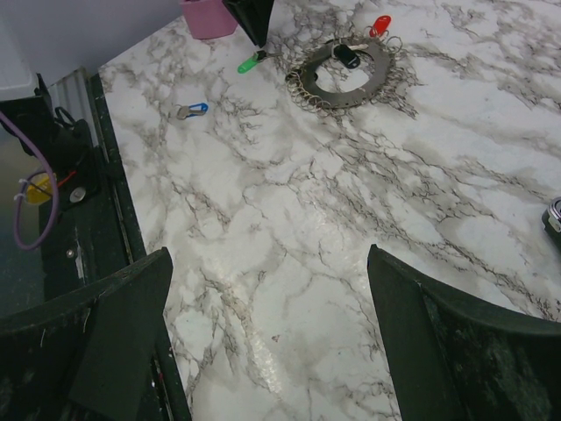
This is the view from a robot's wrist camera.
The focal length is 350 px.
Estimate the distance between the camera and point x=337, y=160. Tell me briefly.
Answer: Depth: 0.423 meters.
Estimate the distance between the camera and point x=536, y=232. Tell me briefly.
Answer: Depth: 0.315 meters.
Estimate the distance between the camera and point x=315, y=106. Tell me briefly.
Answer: Depth: 0.475 meters.
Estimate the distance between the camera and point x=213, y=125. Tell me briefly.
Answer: Depth: 0.522 meters.
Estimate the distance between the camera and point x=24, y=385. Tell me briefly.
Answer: Depth: 0.064 meters.
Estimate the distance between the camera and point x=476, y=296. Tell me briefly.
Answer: Depth: 0.306 meters.
